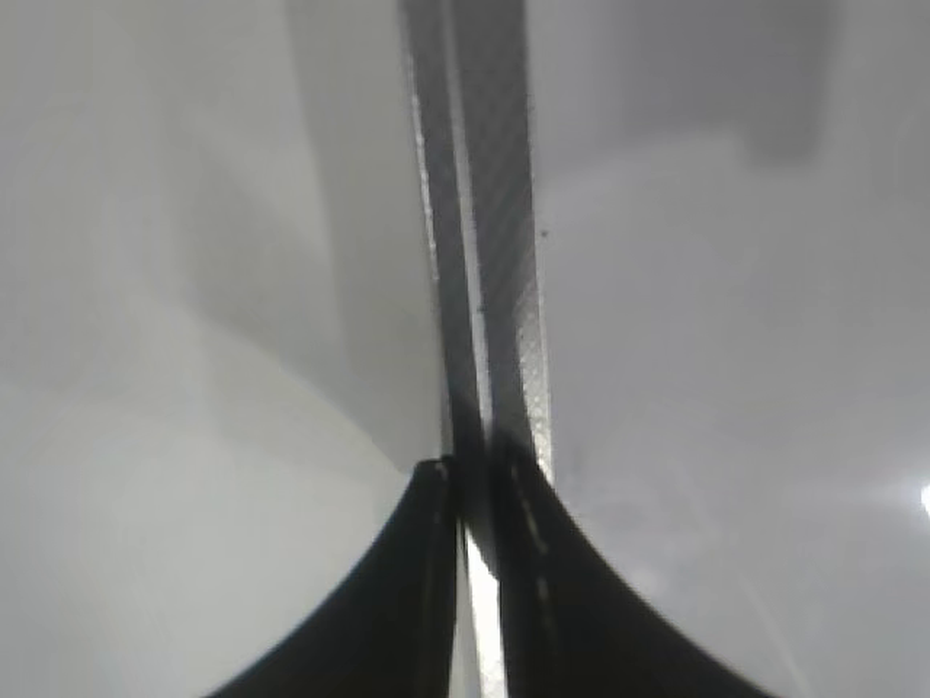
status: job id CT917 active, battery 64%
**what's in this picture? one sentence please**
a blurry close-up of a dark gripper with its two jaws at a long dark grey strip, against a pale grey, slightly shiny surface.

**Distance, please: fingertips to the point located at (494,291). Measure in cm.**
4.2 centimetres.

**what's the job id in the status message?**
CT917

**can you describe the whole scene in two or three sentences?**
two dark gripper jaws reach up from the bottom of the view and meet around the lower part of a long dark grey strip with a lighter line running along it. behind it are smooth pale grey surfaces with soft shadows, and there's a bright glint at the right edge. the whole image is fairly blurry.

